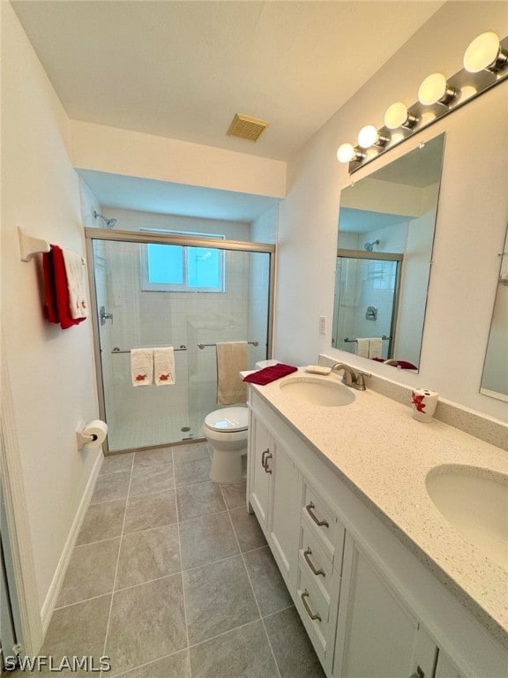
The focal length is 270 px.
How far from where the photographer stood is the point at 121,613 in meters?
1.13

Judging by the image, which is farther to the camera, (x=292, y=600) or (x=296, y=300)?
(x=296, y=300)

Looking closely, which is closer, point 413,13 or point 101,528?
point 413,13

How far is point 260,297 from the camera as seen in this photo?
2674mm

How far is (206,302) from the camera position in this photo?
2727mm

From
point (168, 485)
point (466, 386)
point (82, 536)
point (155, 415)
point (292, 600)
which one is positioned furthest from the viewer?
point (155, 415)

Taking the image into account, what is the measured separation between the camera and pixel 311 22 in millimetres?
1062

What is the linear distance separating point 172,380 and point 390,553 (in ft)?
6.76

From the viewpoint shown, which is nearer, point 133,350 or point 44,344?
point 44,344

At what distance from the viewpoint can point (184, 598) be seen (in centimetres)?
119

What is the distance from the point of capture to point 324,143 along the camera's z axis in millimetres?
1681

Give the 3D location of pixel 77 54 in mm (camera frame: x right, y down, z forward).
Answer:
(-812, -1307, 1220)

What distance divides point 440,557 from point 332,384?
982 mm

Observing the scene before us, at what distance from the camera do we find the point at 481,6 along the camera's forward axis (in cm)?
86

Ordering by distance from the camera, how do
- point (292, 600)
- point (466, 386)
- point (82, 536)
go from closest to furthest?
point (466, 386) < point (292, 600) < point (82, 536)

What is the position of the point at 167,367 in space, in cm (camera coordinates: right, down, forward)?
(-77, 26, 236)

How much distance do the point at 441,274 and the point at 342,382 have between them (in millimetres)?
674

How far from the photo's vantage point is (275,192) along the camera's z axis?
2.17 metres

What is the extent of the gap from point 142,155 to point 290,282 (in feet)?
4.53

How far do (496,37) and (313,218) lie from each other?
1.10 m

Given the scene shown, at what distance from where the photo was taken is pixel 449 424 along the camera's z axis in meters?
0.99

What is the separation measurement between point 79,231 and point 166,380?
1.30 m

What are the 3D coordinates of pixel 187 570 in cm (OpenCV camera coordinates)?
(-33, 114, 131)
